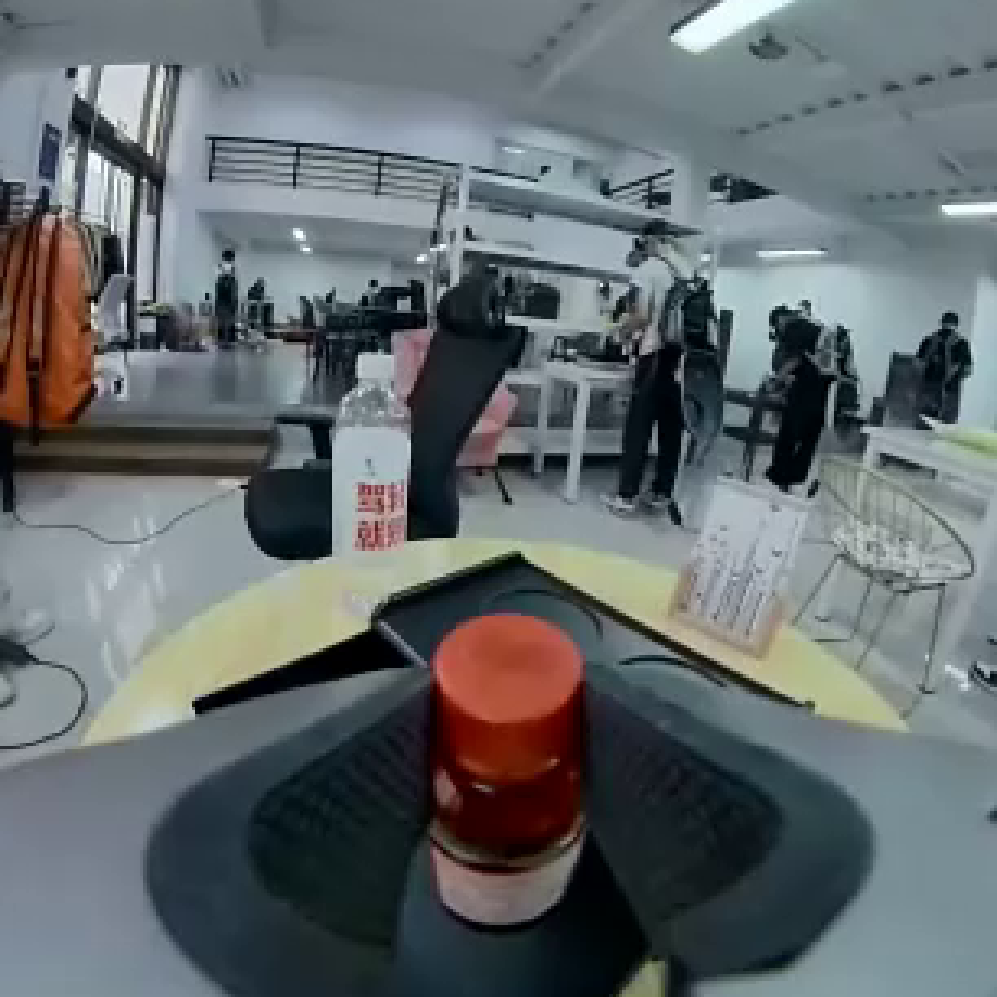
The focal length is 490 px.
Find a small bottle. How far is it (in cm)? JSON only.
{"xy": [366, 418], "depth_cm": 38.4}
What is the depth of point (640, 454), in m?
2.65
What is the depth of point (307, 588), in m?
0.44
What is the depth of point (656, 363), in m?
2.60
